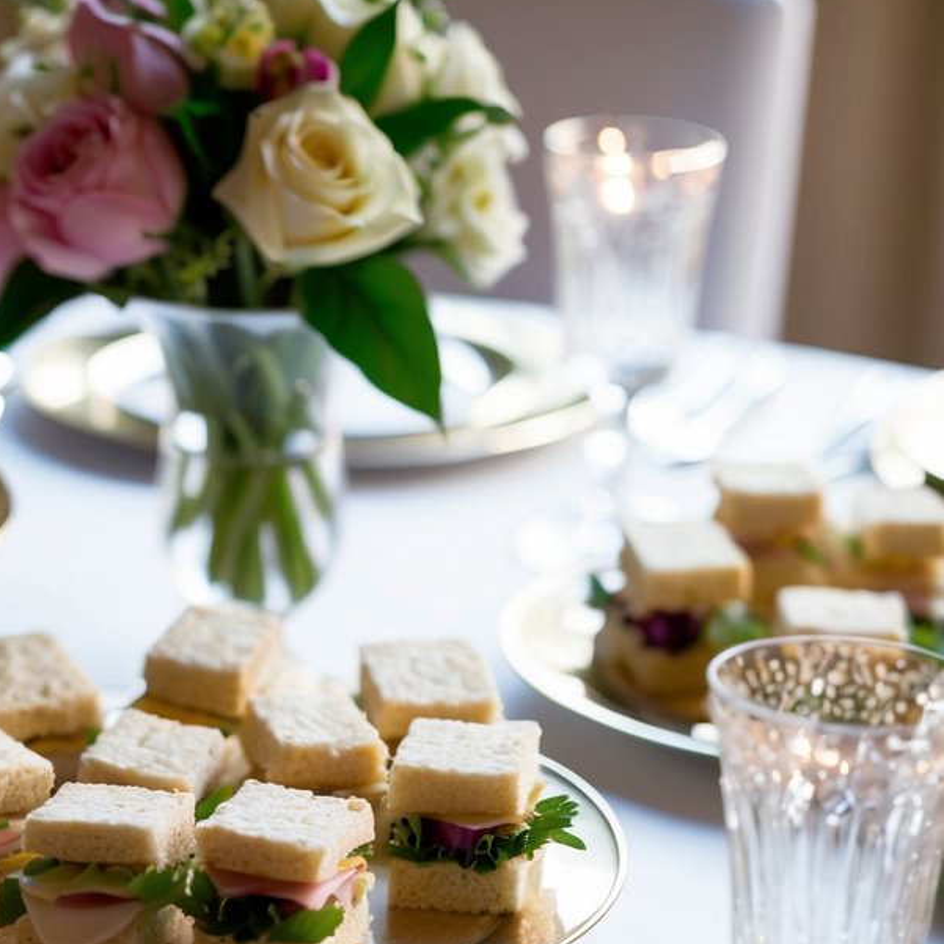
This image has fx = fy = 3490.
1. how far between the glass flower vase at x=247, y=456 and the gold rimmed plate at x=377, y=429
The glass flower vase at x=247, y=456 and the gold rimmed plate at x=377, y=429 are 0.8 feet apart.
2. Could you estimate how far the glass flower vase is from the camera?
The scene depth at the glass flower vase is 4.6 feet.
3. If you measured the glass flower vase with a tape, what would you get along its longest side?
In the real world, the longest dimension of the glass flower vase is about 0.4 feet.
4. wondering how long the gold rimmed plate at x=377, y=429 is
Along its longest axis, the gold rimmed plate at x=377, y=429 measures 0.9 feet.
